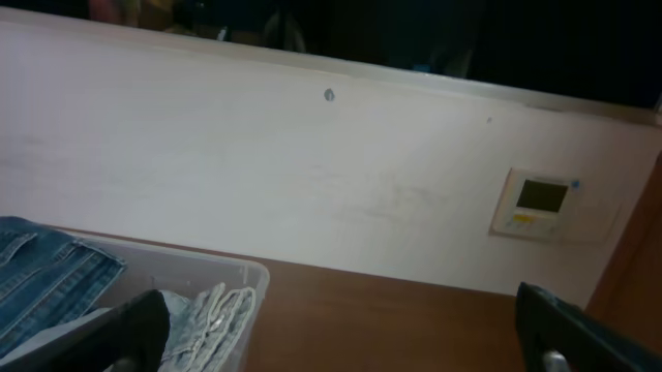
(1) From the wrist camera view, is the jeans @ (x=58, y=272) on the gripper's left side?
A. Yes
B. No
Solution: A.
(2) What distance along the pointing axis separates the jaws from the jeans @ (x=58, y=272)?
A. 20.9 cm
B. 9.6 cm
C. 2.0 cm
D. 4.4 cm
Solution: A.
